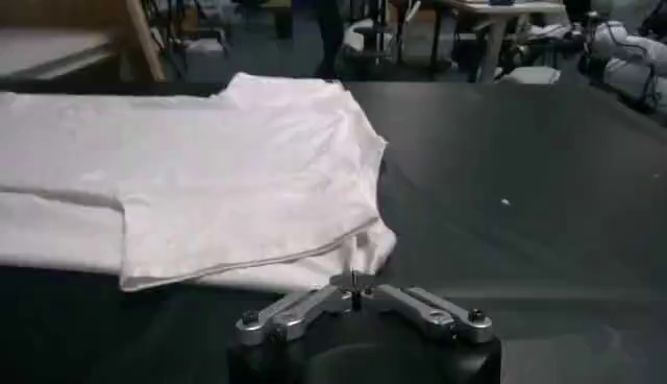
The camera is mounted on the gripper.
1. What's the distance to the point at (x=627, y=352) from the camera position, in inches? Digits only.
7.2
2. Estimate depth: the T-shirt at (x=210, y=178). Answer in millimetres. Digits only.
340
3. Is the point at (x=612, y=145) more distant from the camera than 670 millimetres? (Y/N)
N
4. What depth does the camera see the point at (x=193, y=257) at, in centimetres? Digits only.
24.4
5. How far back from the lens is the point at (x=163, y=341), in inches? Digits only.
7.7
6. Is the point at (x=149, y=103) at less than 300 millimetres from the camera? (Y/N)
N
